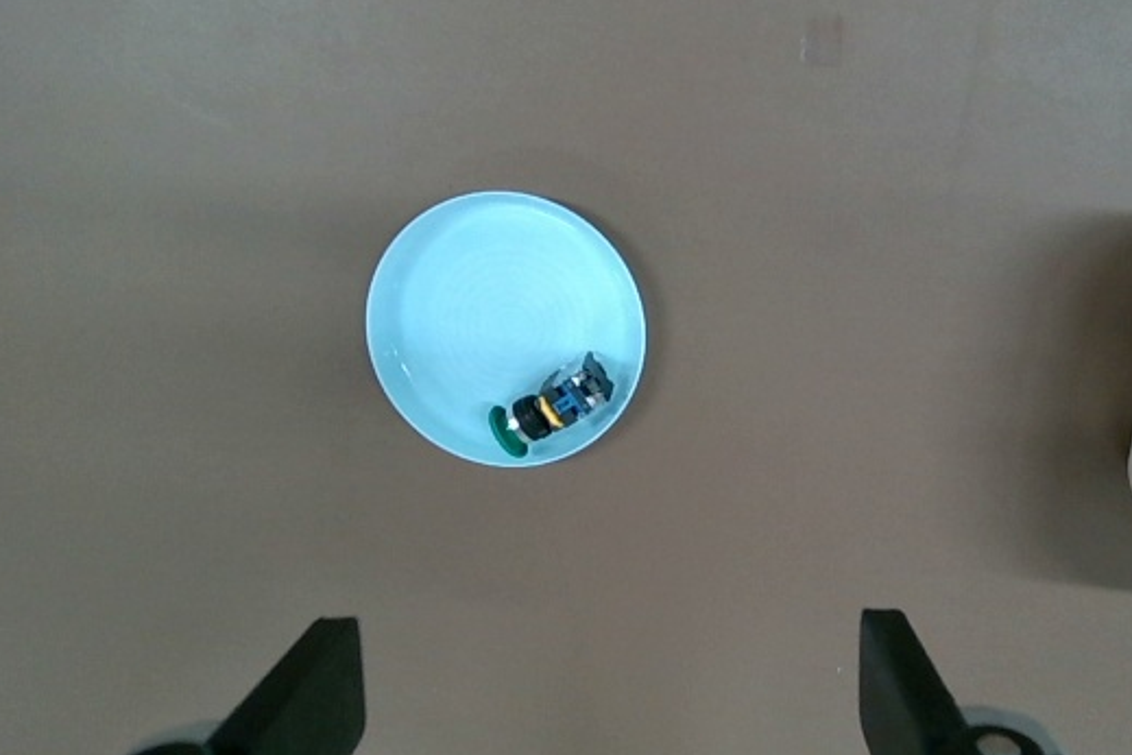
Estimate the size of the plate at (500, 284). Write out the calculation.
Real span ≈ 18.3 cm
Edges: (367, 329), (644, 329)
Apparent span = 644 − 367 = 277 px
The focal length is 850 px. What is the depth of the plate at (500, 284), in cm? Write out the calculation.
Depth = focal length × real span / apparent span = 850 × 18.3 / 277 = 56.2 cm
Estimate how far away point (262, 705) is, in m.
0.118
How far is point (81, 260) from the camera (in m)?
0.576
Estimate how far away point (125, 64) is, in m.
0.547
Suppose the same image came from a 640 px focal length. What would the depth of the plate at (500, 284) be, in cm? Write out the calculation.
Depth = focal length × real span / apparent span = 640 × 18.3 / 277 = 42.3 cm
